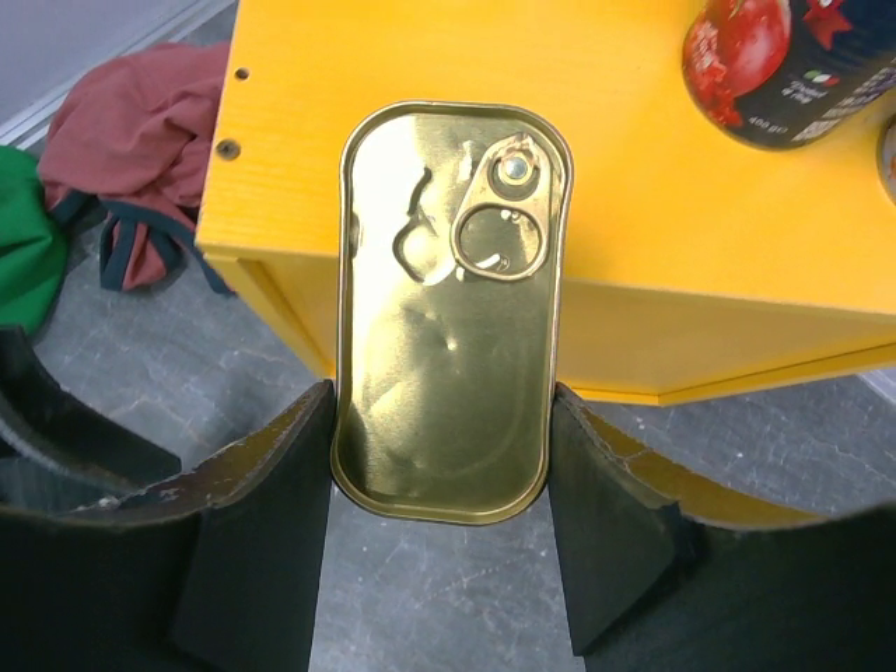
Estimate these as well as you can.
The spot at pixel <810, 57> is two inches above the shelf.
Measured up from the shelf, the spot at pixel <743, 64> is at one inch.
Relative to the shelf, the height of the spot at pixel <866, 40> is two inches.
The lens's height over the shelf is seven inches.
